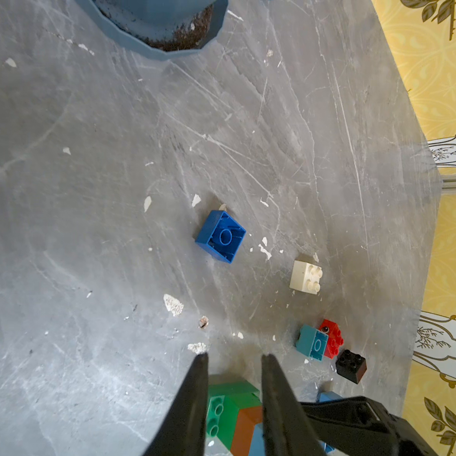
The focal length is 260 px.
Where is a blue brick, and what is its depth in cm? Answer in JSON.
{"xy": [220, 237], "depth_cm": 22.5}
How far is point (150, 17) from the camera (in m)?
0.176
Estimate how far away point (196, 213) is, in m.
0.226
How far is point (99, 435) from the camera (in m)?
0.183
